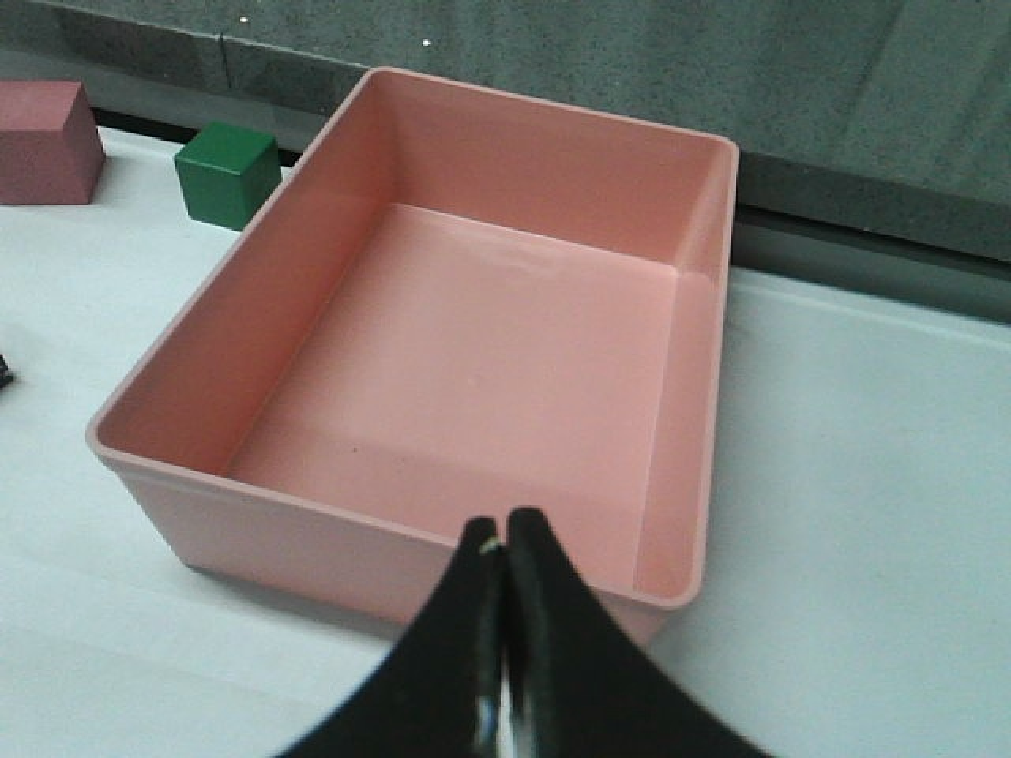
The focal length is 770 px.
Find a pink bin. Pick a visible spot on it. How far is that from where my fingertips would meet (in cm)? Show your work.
Where the fingertips would meet: pixel (516, 572), depth ≈ 11.7 cm
Pink bin: pixel (462, 324), depth ≈ 48.2 cm
Forward = object depth − fingertip depth = 48.2 − 11.7 = 36.5 cm
Right of the fingertips ≈ -3.2 cm
Down from the fingertips ≈ -5.6 cm
Straight-line distance = √(forward² + right² + down²) = √(36.5² + (-3.2)² + (-5.6)²) = 37.1 cm
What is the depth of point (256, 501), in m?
0.289
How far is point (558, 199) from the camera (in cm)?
52.4
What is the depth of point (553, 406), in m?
0.445
